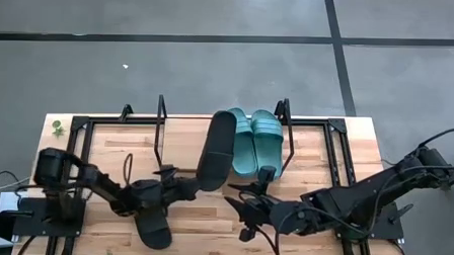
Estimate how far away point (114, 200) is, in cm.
85.8
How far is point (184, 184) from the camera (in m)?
0.860
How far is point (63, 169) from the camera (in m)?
0.716
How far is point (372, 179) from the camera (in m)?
0.656
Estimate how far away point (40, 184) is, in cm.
68.8
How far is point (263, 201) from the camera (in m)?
0.689
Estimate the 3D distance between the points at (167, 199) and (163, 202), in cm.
1.4
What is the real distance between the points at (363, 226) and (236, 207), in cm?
41.2
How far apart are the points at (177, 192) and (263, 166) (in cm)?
30.6
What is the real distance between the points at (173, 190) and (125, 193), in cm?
13.5
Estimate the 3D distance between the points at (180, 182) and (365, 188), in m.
0.440
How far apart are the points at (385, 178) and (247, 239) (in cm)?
31.3
